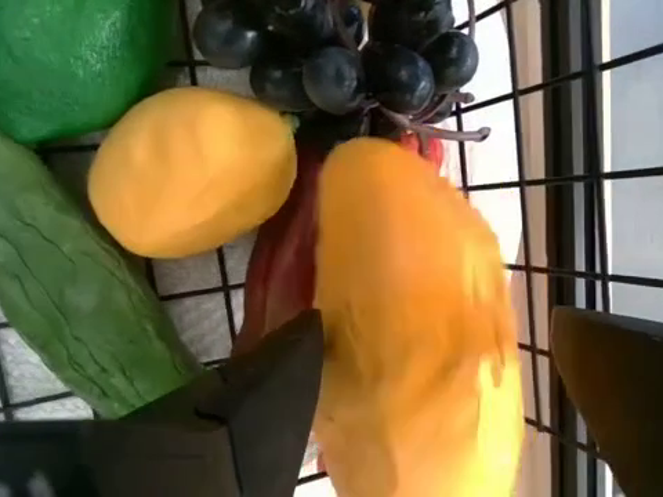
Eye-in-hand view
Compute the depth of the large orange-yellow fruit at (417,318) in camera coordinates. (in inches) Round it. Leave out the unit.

4

